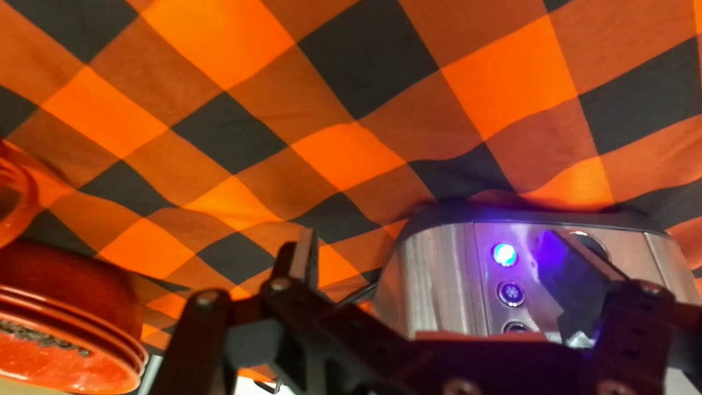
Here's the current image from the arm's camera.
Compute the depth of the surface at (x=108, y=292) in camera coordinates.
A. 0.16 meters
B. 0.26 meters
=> B.
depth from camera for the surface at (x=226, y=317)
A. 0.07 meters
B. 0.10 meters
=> B.
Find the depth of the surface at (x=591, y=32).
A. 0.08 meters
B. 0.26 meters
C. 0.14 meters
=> C.
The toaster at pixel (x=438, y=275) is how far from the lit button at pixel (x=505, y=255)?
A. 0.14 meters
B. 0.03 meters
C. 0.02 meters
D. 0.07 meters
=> B.
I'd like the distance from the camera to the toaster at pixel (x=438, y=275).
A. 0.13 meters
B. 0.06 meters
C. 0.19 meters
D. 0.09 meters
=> C.
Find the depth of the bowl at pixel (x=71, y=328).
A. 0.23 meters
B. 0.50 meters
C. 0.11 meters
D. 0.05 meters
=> A.
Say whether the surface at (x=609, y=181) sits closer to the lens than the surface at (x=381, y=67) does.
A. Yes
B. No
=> B.
